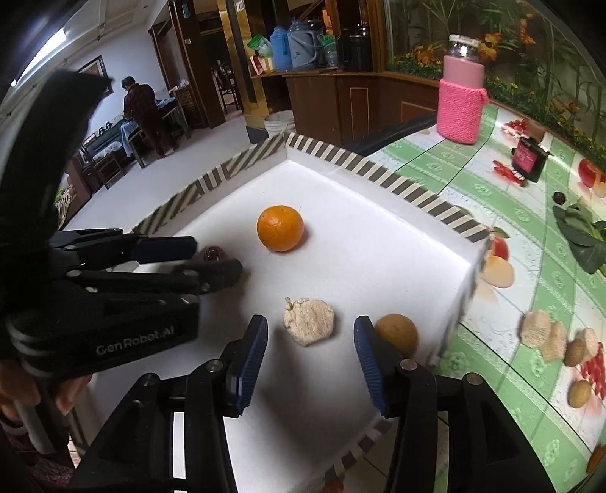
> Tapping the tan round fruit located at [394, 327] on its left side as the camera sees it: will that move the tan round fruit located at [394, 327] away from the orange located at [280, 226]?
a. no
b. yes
b
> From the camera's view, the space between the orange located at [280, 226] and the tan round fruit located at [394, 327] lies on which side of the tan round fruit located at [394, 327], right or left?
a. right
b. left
b
